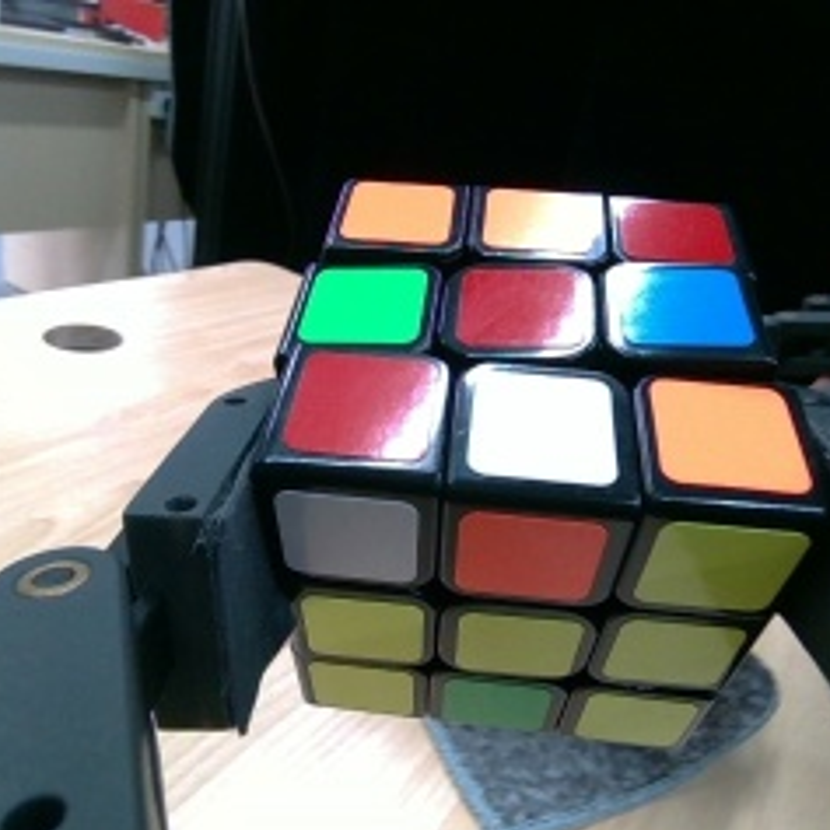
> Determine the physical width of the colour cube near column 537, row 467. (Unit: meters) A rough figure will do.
approx. 0.06 m
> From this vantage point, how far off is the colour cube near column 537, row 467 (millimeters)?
approx. 80 mm
